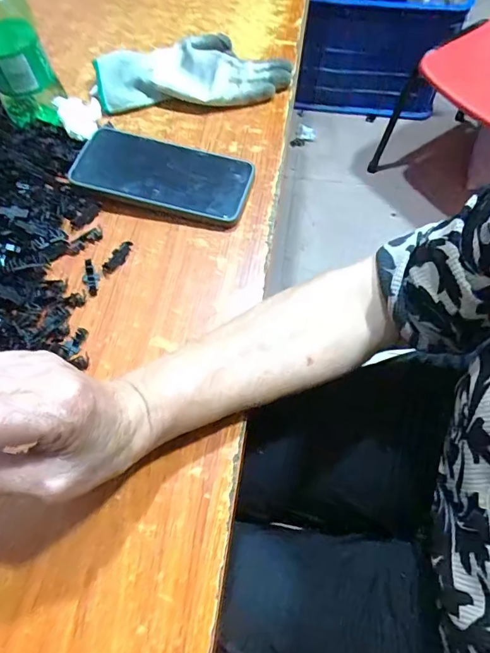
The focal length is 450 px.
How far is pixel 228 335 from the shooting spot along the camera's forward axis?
1.071 ft

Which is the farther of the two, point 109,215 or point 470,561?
point 109,215

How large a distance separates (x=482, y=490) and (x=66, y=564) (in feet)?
0.87

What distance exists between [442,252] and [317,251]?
945 millimetres

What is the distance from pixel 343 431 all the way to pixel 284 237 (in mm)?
846

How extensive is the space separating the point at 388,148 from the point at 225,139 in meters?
1.25

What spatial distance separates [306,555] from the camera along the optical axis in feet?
1.28

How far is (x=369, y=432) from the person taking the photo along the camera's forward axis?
40.6 centimetres

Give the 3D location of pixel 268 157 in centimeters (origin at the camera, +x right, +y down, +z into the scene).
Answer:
(2.4, -17.1, 46.0)

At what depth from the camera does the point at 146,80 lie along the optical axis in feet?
1.61

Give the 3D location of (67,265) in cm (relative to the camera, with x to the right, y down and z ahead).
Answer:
(-15.7, -5.4, 39.9)

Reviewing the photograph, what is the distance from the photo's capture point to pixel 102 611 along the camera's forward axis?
27.8 centimetres

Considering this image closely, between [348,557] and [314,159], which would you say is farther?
[314,159]

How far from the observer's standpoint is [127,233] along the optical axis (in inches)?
16.39

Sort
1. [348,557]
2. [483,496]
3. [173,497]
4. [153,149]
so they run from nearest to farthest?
[483,496] < [173,497] < [348,557] < [153,149]

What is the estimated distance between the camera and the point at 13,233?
1.290ft

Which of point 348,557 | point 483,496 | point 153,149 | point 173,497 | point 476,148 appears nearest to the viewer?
point 483,496

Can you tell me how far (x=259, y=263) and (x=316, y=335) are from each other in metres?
0.10

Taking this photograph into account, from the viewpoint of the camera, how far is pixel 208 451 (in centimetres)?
32.2

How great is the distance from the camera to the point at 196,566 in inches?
11.35

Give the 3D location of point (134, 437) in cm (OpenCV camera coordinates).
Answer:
(-6.6, 6.7, 27.3)

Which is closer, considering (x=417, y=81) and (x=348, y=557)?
(x=348, y=557)

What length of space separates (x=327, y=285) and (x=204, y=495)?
175mm
